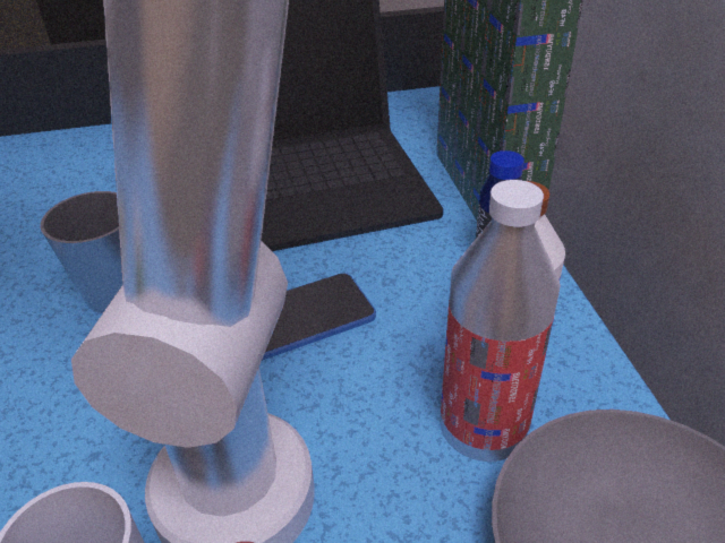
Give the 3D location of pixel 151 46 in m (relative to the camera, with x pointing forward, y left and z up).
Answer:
(0.231, 0.073, 0.078)

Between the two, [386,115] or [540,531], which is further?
[386,115]

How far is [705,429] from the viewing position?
0.767 m

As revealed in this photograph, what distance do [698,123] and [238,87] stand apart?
1.997 ft

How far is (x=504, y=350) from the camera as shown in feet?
1.398

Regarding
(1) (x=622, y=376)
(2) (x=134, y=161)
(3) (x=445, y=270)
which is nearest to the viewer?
(2) (x=134, y=161)

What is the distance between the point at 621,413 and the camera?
0.484m

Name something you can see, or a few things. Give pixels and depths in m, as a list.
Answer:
- cup (91,255): 0.585 m
- bottle (497,328): 0.415 m

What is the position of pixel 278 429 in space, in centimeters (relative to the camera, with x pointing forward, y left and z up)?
(49.0, 6.2, -11.6)

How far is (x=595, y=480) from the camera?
0.480 m

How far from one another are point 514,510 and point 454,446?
76mm

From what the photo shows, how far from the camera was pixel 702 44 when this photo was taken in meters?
0.675

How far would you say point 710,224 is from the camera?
704 mm

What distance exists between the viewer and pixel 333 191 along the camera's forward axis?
30.46 inches

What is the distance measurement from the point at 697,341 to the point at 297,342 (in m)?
0.466

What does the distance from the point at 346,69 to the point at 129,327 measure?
605mm

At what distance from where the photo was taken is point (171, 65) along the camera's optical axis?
234 millimetres

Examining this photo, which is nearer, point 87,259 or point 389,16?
point 87,259
